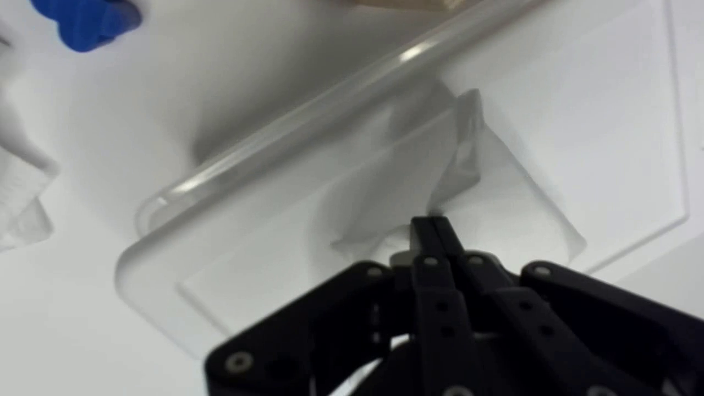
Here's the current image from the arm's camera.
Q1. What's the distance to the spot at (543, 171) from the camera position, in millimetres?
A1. about 237 millimetres

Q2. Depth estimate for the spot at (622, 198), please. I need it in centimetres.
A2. about 26.3 centimetres

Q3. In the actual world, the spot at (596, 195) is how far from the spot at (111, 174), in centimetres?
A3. about 33.0 centimetres

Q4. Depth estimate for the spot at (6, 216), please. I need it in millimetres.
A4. about 258 millimetres

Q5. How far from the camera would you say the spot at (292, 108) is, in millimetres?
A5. about 299 millimetres

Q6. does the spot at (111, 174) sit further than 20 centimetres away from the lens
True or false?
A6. true

